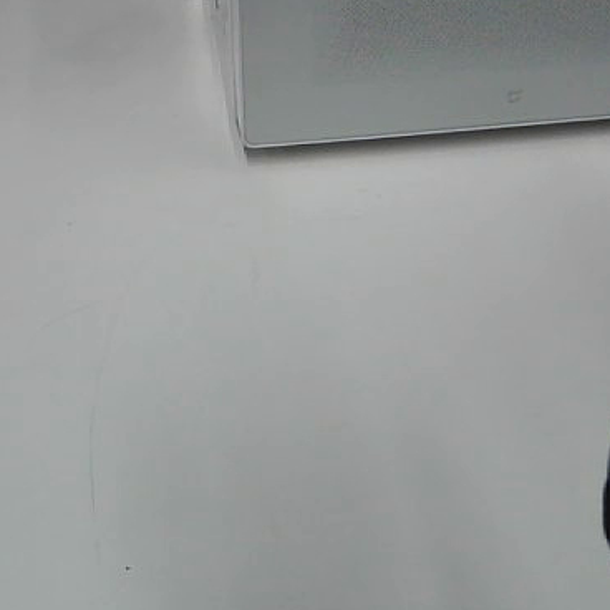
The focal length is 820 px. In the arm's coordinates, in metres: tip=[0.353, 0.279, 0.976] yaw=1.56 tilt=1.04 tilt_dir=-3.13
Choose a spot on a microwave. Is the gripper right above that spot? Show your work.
Microwave: pixel (360, 32)
Spot straight below the gripper: below the picture
Offset right in the picture ≈ 0.042 m
Offset up in the picture ≈ 0.356 m
Picture right, in the arm's axes = (cos(yaw), sin(yaw)) = (cos(1.56), sin(1.56)) = (0.011, 1.000)
Picture up, in the arm's axes = (-sin(yaw), cos(yaw)) = (-1.000, 0.011)
Move = offset right * picture right + offset up * picture up = 0.042 * (0.011, 1.000) + 0.356 * (-1.000, 0.011) = (-0.356, 0.046) m
Goal = tip + move = (0.353, 0.279) + (-0.356, 0.046) = (-0.003, 0.325) m
Length of the move = sqrt((-0.356)^2 + 0.046^2) = 0.359 m
Lined up (within 0.02 m)? 0.359 >= 0.02, so no
